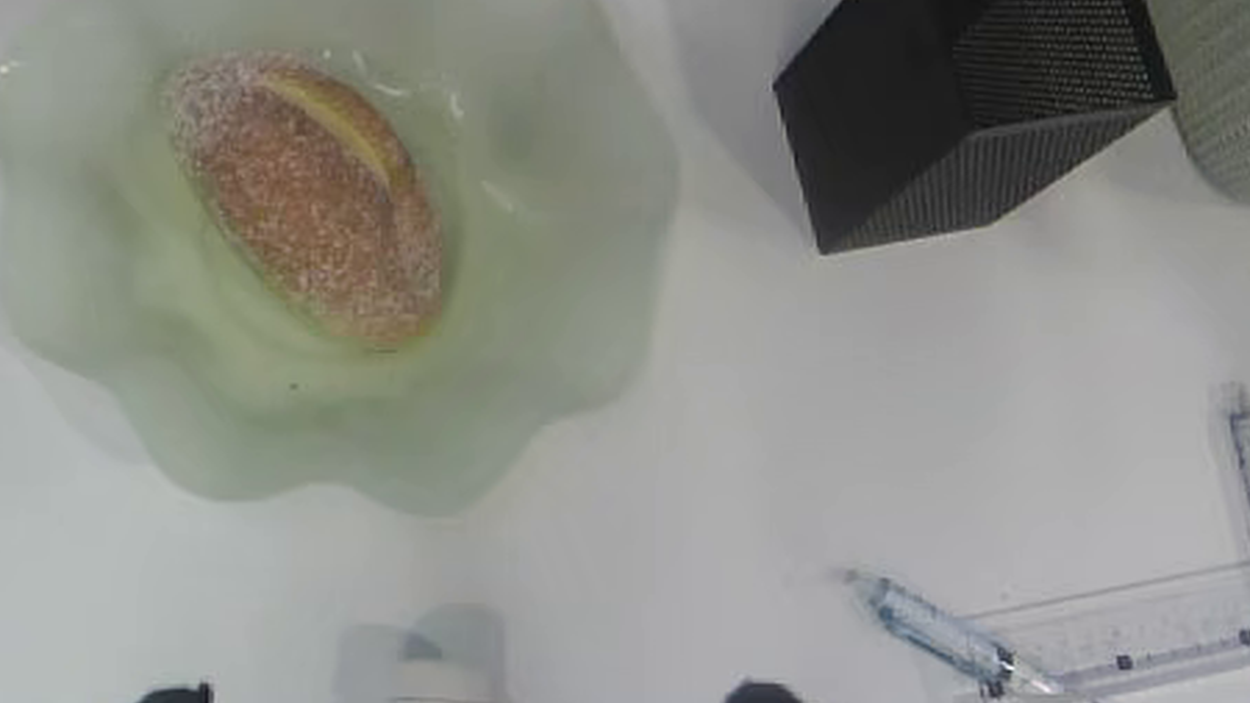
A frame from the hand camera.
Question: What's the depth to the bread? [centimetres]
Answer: approx. 41.7 cm

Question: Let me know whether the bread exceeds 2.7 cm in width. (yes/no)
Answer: yes

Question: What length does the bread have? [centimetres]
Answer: approx. 11.3 cm

